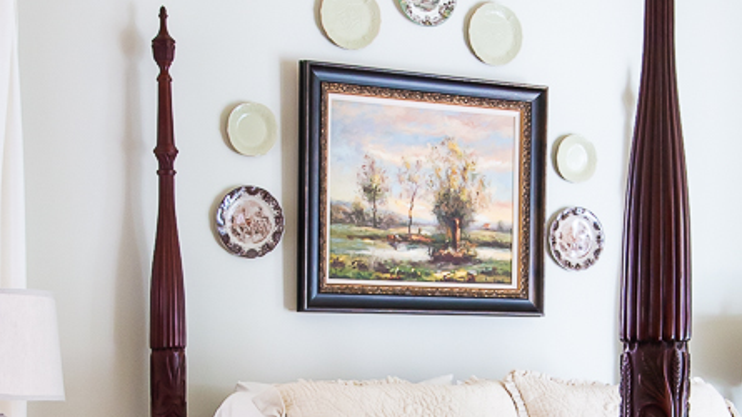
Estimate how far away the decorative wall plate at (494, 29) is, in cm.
409.0
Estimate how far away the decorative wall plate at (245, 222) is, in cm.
371.7
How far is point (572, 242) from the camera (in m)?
4.21
